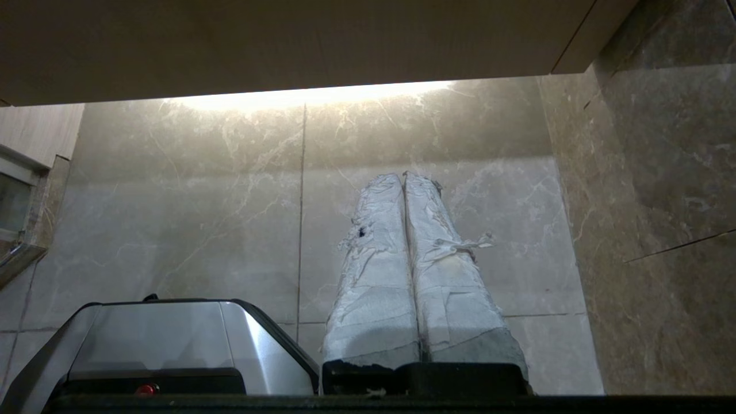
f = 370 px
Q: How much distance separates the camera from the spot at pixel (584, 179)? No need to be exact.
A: Around 691 mm
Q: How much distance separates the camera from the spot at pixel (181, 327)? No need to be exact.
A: Around 498 mm
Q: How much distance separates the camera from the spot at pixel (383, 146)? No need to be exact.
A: Around 848 mm
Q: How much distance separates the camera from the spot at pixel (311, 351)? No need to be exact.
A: Around 713 mm
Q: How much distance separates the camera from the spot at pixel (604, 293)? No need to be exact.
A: Around 645 mm
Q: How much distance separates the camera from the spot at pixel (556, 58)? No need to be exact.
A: Around 610 mm
